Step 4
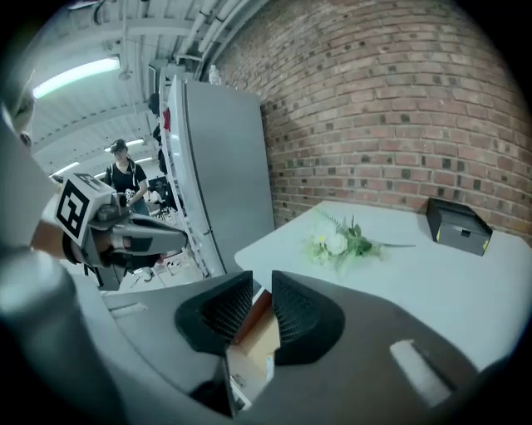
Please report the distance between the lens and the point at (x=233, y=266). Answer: 79.6 cm
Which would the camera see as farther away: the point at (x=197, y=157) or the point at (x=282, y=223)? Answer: The point at (x=282, y=223)
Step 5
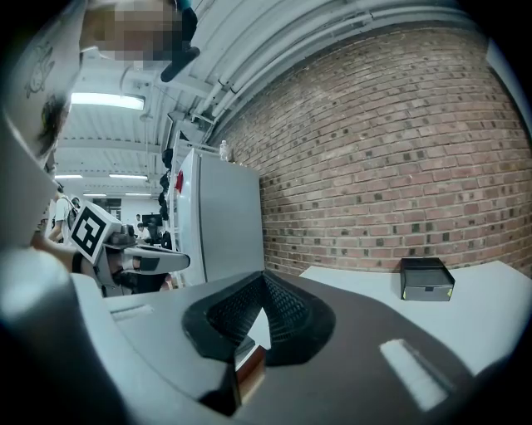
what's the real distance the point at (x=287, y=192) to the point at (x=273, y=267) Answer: 64.0 cm
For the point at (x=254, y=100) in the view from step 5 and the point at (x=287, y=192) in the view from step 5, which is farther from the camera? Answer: The point at (x=254, y=100) in the view from step 5
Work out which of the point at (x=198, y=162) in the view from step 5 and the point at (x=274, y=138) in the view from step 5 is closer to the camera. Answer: The point at (x=198, y=162) in the view from step 5
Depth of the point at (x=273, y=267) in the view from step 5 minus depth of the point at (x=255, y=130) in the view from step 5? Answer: -15.4 cm
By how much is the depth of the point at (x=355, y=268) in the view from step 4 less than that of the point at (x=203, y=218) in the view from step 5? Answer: 44.2 cm
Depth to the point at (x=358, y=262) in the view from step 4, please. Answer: 23.9 cm
